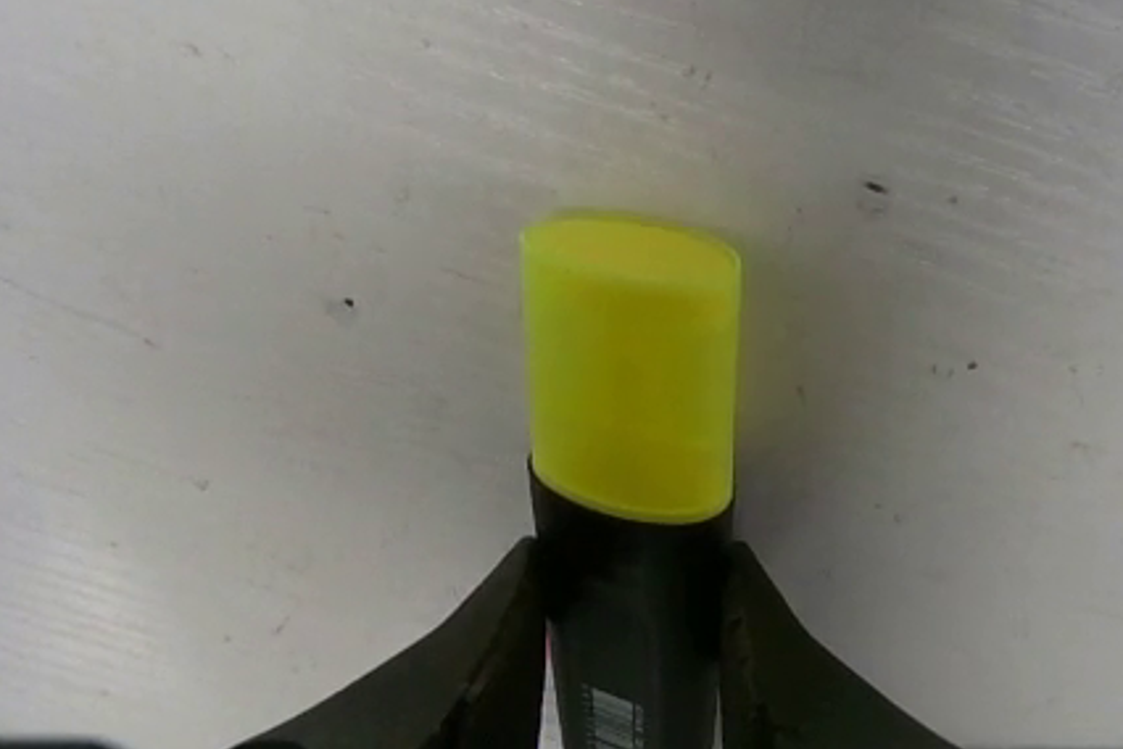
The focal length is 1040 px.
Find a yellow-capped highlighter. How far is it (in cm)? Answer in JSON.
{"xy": [633, 299], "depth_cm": 11.1}
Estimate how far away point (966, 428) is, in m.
0.13
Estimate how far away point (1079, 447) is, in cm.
12.7
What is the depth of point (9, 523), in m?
0.17
